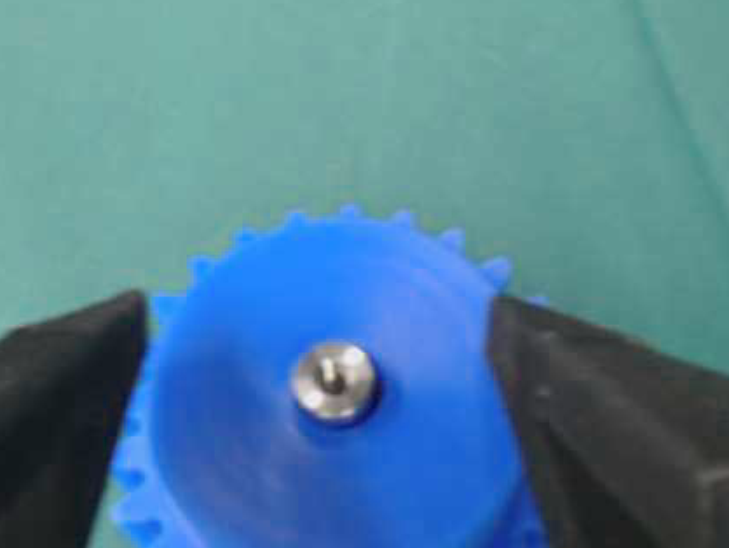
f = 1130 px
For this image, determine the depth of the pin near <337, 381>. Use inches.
6.4
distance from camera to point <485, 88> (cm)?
24.8
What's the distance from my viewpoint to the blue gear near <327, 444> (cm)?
16.3
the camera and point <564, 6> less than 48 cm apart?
Yes.
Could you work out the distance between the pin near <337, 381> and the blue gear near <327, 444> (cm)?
0.9
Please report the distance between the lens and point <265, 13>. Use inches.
10.3
